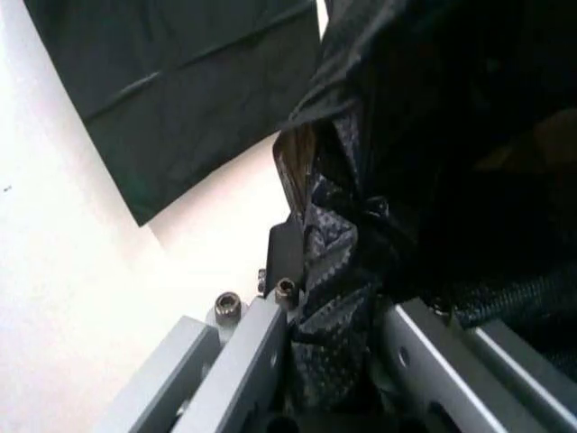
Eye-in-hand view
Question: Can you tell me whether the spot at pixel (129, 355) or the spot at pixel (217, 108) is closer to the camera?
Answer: spot at pixel (217, 108)

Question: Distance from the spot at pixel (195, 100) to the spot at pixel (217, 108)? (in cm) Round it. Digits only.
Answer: 3

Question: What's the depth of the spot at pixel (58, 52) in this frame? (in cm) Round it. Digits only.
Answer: 28

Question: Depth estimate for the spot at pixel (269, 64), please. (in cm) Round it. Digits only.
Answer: 40

